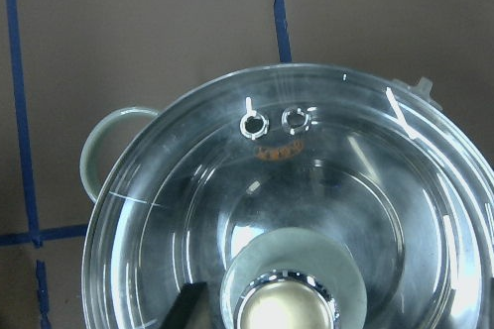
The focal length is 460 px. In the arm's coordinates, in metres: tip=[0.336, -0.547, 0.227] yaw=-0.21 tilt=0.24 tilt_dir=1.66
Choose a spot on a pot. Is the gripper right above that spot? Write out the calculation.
Pot: pixel (345, 225)
Spot straight below the gripper: (346, 258)
Offset right in the picture ≈ -0.001 m
Offset up in the picture ≈ 0.003 m
Picture right, in the arm's axes = (cos(yaw), sin(yaw)) = (cos(-0.21), sin(-0.21)) = (0.978, -0.208)
Picture up, in the arm's axes = (-sin(yaw), cos(yaw)) = (0.208, 0.978)
Move = offset right · picture right + offset up · picture up = -0.001 · (0.978, -0.208) + 0.003 · (0.208, 0.978) = (0.000, 0.003) m
Goal = tip + move = (0.336, -0.547) + (0.000, 0.003) = (0.336, -0.544) m
Length of the move = √(0.000² + 0.003²) = 0.003 m
Lined up (within 0.02 m)? 0.003 < 0.02, so yes
